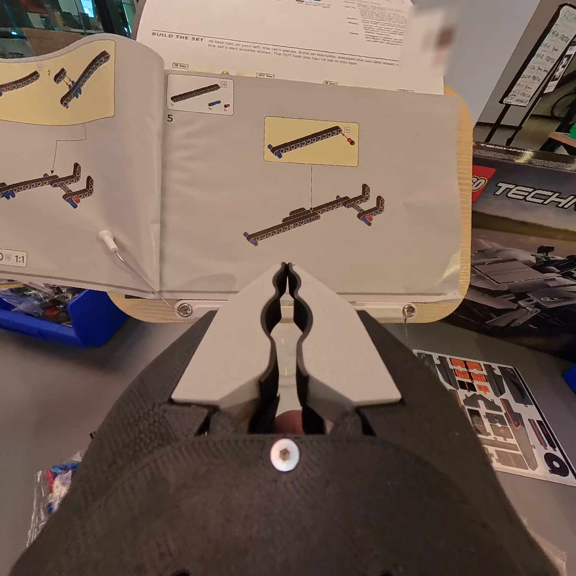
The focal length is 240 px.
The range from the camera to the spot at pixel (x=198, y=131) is 20.5 centimeters.
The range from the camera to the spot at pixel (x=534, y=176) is 26.5 centimeters.
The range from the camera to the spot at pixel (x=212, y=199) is 20.5 centimeters.
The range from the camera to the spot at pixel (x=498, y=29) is 292.1 centimeters.
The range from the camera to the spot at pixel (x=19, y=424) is 28.1 centimeters.
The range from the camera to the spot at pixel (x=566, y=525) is 25.1 centimeters.
